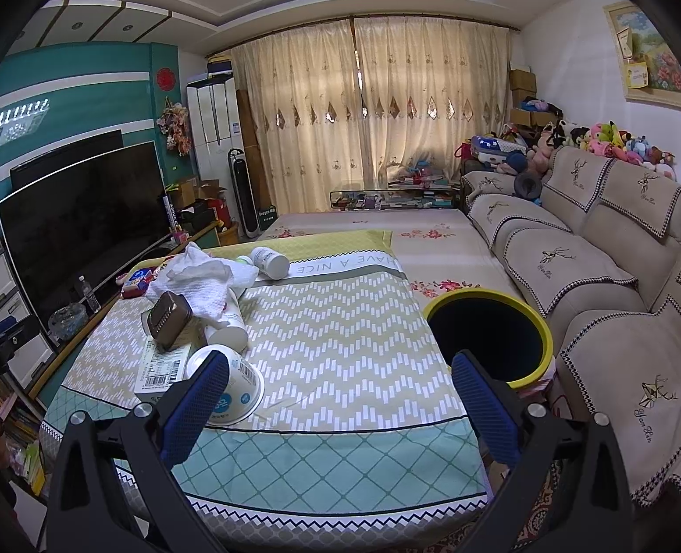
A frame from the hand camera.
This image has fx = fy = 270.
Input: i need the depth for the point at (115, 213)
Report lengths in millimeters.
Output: 1393mm.
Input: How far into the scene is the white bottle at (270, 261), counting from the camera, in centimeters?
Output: 45.8cm.
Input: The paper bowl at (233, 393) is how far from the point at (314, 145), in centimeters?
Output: 291.6cm.
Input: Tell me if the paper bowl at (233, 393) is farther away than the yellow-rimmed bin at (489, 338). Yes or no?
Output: No.
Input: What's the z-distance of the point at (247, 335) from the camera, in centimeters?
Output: 32.3cm.
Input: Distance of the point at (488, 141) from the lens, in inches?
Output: 71.7in.
